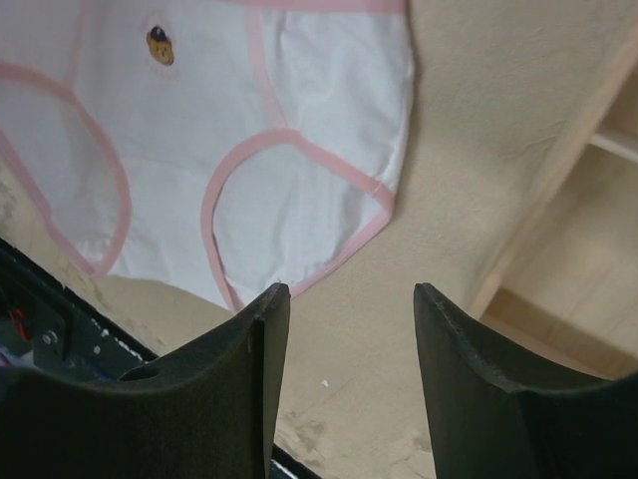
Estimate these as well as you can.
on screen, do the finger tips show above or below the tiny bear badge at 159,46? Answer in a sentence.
In the 2D image, the finger tips are below the tiny bear badge at 159,46.
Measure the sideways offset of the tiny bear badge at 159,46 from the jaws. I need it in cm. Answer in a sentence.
Seen from the wrist camera, the tiny bear badge at 159,46 is offset from the fingertips by 11.8 cm to the left.
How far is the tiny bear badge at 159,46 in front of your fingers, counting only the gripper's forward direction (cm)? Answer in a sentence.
Counting only the direction the gripper points, the tiny bear badge at 159,46 is ahead of the jaw tips by 17.7 cm.
